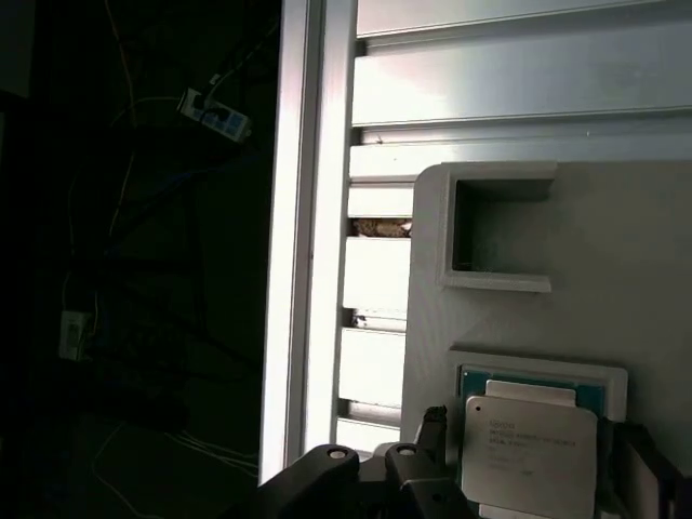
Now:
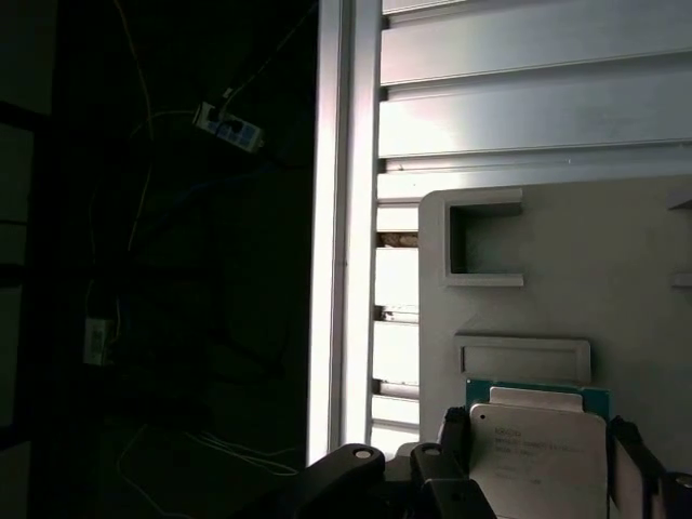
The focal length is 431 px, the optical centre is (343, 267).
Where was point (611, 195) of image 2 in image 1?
[643, 174]
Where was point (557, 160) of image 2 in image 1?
[573, 130]
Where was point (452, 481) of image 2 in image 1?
on the gripper
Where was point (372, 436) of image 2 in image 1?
hidden
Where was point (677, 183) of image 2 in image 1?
out of view
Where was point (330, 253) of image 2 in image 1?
[290, 242]
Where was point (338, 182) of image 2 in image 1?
[303, 156]
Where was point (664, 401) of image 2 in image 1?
out of view
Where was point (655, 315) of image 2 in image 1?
out of view
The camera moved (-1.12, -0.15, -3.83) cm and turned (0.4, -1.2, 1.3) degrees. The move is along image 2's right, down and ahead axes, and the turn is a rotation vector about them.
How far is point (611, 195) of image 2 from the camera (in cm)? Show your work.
Same point in image 1: (643, 174)
Lens distortion: small
With the camera's turn undone = (643, 174) rotated by (-0.4, 1.2, -1.3) degrees = (654, 169)
Shift in x = 654 - 611 = 43 px
Pixels from centre = 654 - 343 = 311 px
Depth = (focal length × move right - pixels from centre × move ahead) / shift = (431 × (-1.12) - 311 × (-3.83)) / 43 = (-482.72 - (-1191.13)) / 43 = 708.41 / 43 = 16.5 cm
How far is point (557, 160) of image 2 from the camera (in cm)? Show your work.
Same point in image 1: (573, 130)
Lens distortion: small
With the camera's turn undone = (573, 130) rotated by (-0.4, 1.2, -1.3) degrees = (581, 126)
Shift in y = 126 - 160 = -34 px
Pixels from centre = 126 - 267 = -141 px
Depth = (focal length × move down - pixels from centre × move ahead) / shift = (431 × (-0.15) - (-141) × (-3.83)) / (-34) = (-64.65 - 540.03) / (-34) = -604.68 / (-34) = 17.8 cm
